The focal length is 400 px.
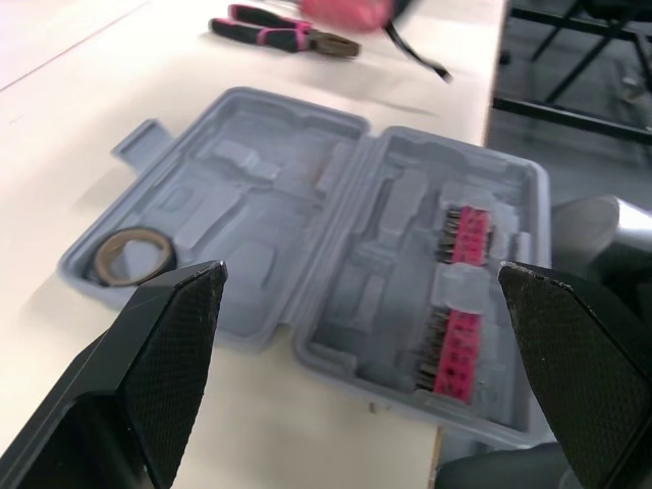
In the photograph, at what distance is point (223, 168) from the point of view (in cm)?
27.5

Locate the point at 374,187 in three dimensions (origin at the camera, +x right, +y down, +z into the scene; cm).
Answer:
(3.1, -3.6, 26.2)

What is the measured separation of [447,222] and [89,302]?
0.692 feet

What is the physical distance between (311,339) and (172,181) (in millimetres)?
146

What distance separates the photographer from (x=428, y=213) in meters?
0.257

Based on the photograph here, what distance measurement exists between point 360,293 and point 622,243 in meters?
0.257

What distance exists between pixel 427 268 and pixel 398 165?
87 millimetres

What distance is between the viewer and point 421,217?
255 mm

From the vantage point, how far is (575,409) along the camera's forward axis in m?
0.072

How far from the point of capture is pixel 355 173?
26.7 cm

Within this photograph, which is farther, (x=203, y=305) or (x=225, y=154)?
(x=225, y=154)

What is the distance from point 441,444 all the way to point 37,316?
0.208 meters

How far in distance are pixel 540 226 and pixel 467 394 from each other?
12.8 cm

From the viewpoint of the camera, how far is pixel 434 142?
290mm

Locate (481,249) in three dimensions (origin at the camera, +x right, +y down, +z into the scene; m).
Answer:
(0.091, 0.003, 0.235)

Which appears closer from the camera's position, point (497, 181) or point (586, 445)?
point (586, 445)

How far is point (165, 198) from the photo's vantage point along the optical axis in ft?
0.830

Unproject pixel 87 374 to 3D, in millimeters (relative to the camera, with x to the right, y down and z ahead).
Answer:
(-35, 19, 58)

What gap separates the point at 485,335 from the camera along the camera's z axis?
208 mm

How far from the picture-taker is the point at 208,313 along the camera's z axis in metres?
0.088

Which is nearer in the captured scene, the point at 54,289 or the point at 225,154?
the point at 54,289

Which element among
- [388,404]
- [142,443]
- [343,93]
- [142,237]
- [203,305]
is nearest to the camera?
[142,443]

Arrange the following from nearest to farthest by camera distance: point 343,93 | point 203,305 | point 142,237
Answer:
point 203,305, point 142,237, point 343,93
